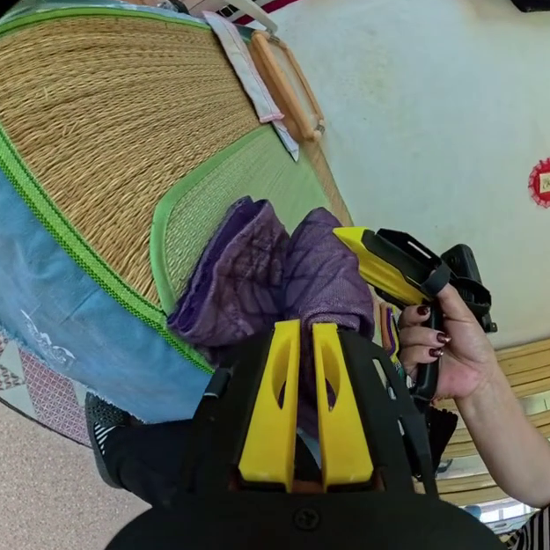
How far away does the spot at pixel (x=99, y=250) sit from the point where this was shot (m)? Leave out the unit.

0.240

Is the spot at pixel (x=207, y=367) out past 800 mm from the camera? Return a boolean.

False

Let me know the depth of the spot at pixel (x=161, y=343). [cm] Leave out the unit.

29.3

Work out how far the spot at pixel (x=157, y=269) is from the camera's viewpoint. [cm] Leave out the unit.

30.0

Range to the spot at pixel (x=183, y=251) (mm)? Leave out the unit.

351

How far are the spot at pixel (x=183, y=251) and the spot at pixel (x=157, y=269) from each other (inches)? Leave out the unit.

2.4

